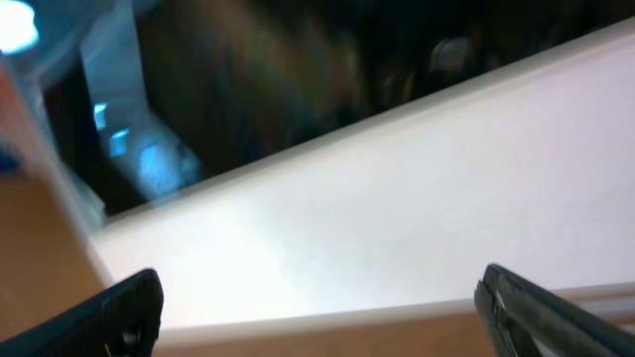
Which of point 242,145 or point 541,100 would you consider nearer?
point 541,100

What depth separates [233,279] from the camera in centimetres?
80.2

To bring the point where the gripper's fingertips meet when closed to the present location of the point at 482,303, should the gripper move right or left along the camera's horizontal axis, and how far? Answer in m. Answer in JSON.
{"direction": "right", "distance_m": 0.047}

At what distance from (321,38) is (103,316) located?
603 mm

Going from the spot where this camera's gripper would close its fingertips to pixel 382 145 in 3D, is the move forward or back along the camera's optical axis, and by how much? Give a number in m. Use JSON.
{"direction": "forward", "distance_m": 0.477}

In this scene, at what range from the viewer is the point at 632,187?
1.518ft

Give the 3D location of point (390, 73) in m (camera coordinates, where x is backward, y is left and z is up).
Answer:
(-0.572, -0.135, 0.184)

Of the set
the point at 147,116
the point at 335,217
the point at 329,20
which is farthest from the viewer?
the point at 147,116

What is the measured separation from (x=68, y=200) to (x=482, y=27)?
115.6cm

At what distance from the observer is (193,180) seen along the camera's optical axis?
32.25 inches

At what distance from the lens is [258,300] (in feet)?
2.607

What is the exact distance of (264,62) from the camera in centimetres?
65.4

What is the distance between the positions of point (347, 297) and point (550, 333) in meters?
0.675

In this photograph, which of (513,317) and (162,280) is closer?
(513,317)

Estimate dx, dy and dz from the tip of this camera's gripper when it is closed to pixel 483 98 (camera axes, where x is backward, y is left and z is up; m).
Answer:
(-0.401, -0.262, 0.156)

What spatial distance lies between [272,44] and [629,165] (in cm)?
61.4

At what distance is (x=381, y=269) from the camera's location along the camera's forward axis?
647mm

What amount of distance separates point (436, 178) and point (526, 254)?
197 millimetres

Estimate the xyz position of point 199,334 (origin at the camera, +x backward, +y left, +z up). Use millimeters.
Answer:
(-905, 325, -446)

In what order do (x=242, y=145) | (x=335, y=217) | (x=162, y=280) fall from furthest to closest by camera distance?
(x=162, y=280), (x=242, y=145), (x=335, y=217)

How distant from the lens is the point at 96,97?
2.748ft

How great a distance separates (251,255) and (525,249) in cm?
55.3

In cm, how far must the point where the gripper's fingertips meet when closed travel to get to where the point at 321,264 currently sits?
61.9

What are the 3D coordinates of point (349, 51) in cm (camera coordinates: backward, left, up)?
(-58.6, -6.4, 23.0)

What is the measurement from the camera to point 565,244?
0.516 m

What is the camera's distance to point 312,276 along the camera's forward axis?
2.344 feet

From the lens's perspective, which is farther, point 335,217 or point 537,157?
point 335,217
